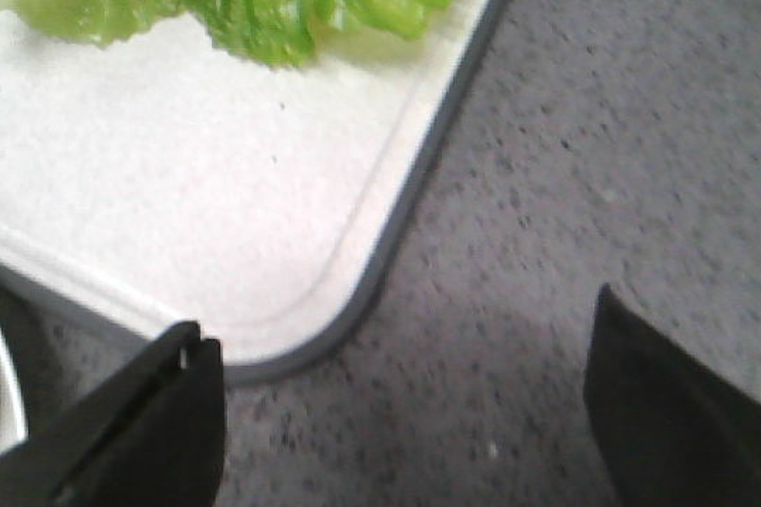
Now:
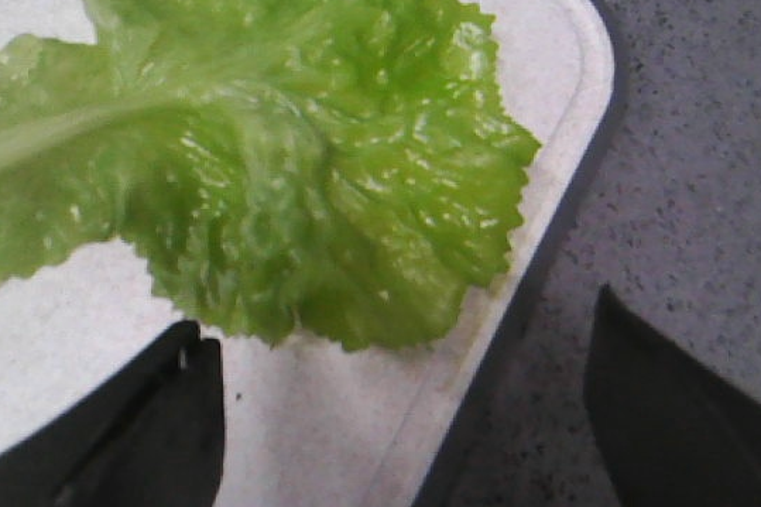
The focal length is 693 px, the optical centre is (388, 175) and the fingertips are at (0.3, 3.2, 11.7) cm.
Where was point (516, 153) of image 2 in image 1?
out of view
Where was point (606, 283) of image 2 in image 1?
[539, 37]
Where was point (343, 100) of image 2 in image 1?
out of view
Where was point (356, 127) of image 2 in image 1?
out of view
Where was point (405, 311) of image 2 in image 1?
[389, 29]
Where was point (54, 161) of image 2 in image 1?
out of view
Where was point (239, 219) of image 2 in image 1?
out of view
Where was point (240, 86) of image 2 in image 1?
out of view
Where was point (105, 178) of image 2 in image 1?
out of view
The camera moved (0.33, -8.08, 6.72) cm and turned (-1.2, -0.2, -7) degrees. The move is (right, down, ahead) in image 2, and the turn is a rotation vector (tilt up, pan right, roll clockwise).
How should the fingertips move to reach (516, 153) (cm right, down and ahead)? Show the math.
In image 1: out of view, so can't triangulate
Depth by eye ~ 16.9 cm
Right of the camera = (x - centre x) * depth / focal length = (516 - 388) * 16.9 / 693 = 3.1 cm
Down from the camera = (y - centre y) * depth / focal length = (153 - 175) * 16.9 / 693 = -0.5 cm
From the fingertips = (right, down, depth) - fingertips = (3.1, -0.5, 16.9) - (0.3, 3.2, 11.7) = (2.8, -3.7, 5.2) cm
Is that point where the fingertips would close? no
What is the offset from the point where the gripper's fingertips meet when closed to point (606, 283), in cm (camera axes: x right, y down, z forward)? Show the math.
In image 1: (539, 37)
Lens distortion: small
Corrected for the turn = (539, 37) rotated by (1.2, 0.2, 7) degrees = (559, 41)
Disparity in y = 41 - 283 = -242 px
Pixels from centre = 41 - 175 = -134 px
Depth = (focal length * move down - pixels from centre * move ahead) / disparity = (693 * (-8.08) - (-134) * 6.72) / (-242) = (-5599.44 - (-900.48)) / (-242) = -4698.96 / (-242) = 19.4 cm
Right of the camera = (x - centre x) * depth / focal length = (606 - 388) * 19.4 / 693 = 6.1 cm
Down from the camera = (y - centre y) * depth / focal length = (283 - 175) * 19.4 / 693 = 3.0 cm
From the fingertips = (right, down, depth) - fingertips = (6.1, 3.0, 19.4) - (0.3, 3.2, 11.7) = (5.8, -0.2, 7.7) cm
Is that point where the fingertips would close? no
